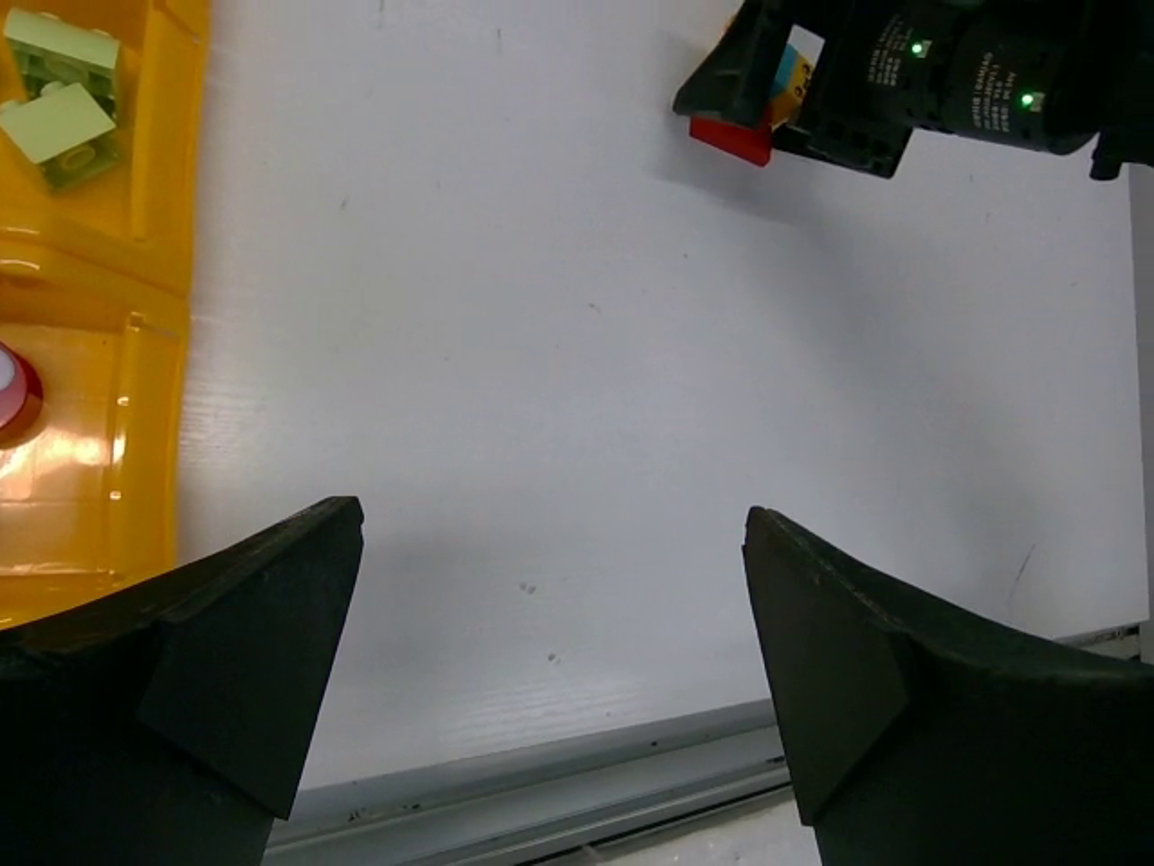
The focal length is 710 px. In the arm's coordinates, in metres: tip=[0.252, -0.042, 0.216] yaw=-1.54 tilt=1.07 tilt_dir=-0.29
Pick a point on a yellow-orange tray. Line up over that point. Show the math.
Yellow-orange tray: at (94, 253)
Where the gripper would land: (341, 514)
Offset right in the image ≈ -0.097 m
Offset up in the image ≈ 0.084 m
Image right, in the arm's axes = (cos(yaw), sin(yaw)) = (cos(-1.54), sin(-1.54)) = (0.031, -1.000)
Image up, in the arm's axes = (-sin(yaw), cos(yaw)) = (1.000, 0.031)
Move = offset right × image right + offset up × image up = -0.097 × (0.031, -1.000) + 0.084 × (1.000, 0.031) = (0.081, 0.100) m
Target = tip + move = (0.252, -0.042) + (0.081, 0.100) = (0.333, 0.058) m
Length of the move = √(0.081² + 0.100²) = 0.129 m
Lined up before moving (within 0.02 m)? 0.129 ≥ 0.02, so no
